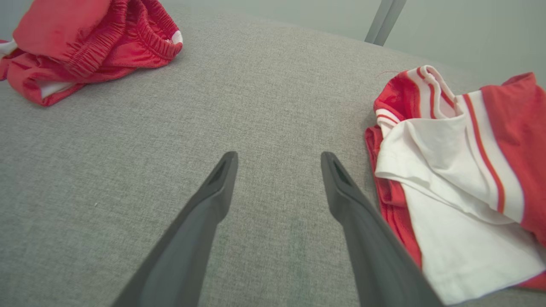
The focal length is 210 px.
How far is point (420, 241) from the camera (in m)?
0.124
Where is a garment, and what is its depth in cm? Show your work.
Pixel: (425, 159)
Edges: (394, 78), (493, 290)
Span in pixels = √((493 − 394)² + (290 − 78)²) = 234 px
True span ≈ 16.9 cm
Distance from the camera = focal length × true span ÷ span in pixels = 210 × 16.9 ÷ 234 = 15.2 cm
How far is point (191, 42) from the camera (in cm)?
26.1
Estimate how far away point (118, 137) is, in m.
0.157
